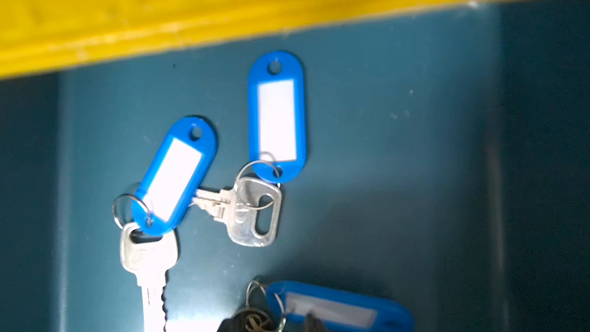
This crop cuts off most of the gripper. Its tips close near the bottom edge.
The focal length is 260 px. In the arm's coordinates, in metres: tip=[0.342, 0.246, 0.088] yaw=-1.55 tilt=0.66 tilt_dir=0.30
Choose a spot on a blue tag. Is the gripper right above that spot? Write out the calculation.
Blue tag: pixel (276, 72)
Going straight down, the gripper lands at: (276, 319)
Offset right in the image ≈ 0.001 m
Offset up in the image ≈ 0.095 m
Image right, in the arm's axes = (cos(yaw), sin(yaw)) = (cos(-1.55), sin(-1.55)) = (0.021, -1.000)
Image up, in the arm's axes = (-sin(yaw), cos(yaw)) = (1.000, 0.021)
Move = offset right × image right + offset up × image up = 0.001 × (0.021, -1.000) + 0.095 × (1.000, 0.021) = (0.095, 0.001) m
New position = tip + move = (0.342, 0.246) + (0.095, 0.001) = (0.437, 0.247) m
Distance to move = √(0.095² + 0.001²) = 0.095 m
Lined up (within 0.02 m)? 0.095 ≥ 0.02, so no
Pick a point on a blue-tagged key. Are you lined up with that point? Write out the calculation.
Blue-tagged key: pixel (186, 151)
Going straight down, the gripper lands at: (276, 319)
Offset right in the image ≈ -0.038 m
Offset up in the image ≈ 0.064 m
Image right, in the arm's axes = (cos(yaw), sin(yaw)) = (cos(-1.55), sin(-1.55)) = (0.021, -1.000)
Image up, in the arm's axes = (-sin(yaw), cos(yaw)) = (1.000, 0.021)
Move = offset right × image right + offset up × image up = -0.038 × (0.021, -1.000) + 0.064 × (1.000, 0.021) = (0.063, 0.039) m
New position = tip + move = (0.342, 0.246) + (0.063, 0.039) = (0.405, 0.285) m
Distance to move = √(0.063² + 0.039²) = 0.074 m
Lined up (within 0.02 m)? 0.074 ≥ 0.02, so no
